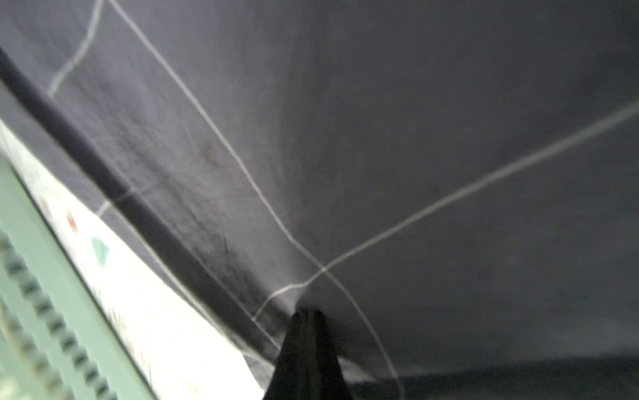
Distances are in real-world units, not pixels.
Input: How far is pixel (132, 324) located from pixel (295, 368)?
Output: 17.3 cm
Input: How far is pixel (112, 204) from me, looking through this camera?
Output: 9.5 cm
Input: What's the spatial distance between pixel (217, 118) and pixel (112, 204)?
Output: 6.9 cm
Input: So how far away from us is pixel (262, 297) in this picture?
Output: 9.9 cm
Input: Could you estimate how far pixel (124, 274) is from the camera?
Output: 14.5 cm
